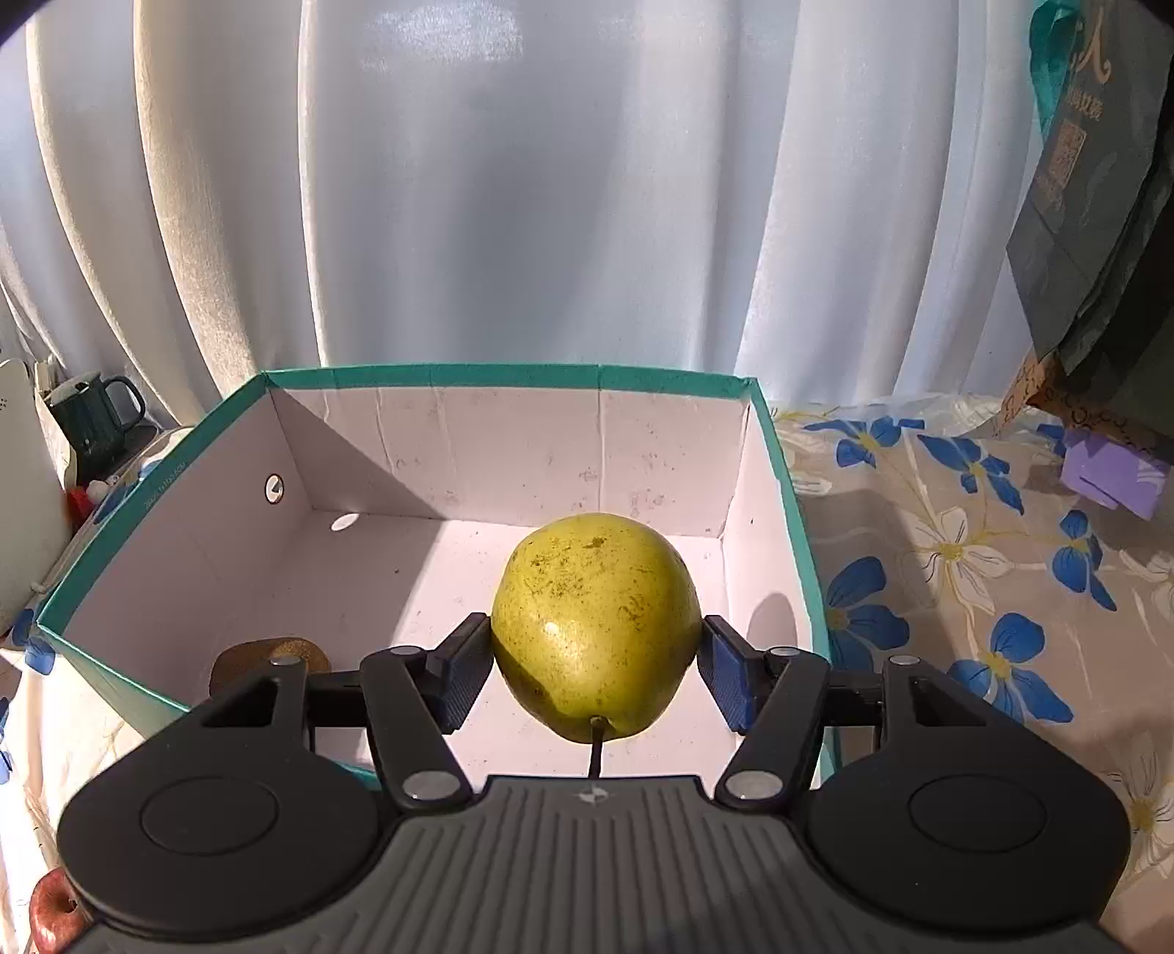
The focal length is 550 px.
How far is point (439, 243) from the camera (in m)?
0.352
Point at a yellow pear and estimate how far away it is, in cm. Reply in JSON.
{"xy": [596, 614], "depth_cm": 10.8}
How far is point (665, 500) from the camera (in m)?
0.303
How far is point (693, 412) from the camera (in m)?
0.266
